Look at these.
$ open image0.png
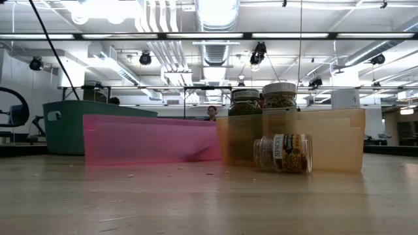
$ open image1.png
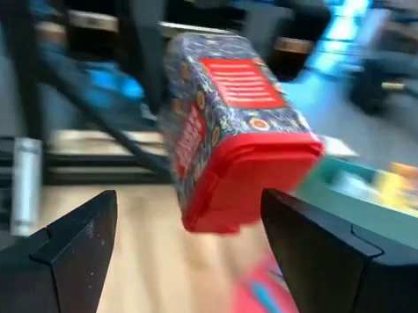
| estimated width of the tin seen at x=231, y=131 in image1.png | 6 cm. |
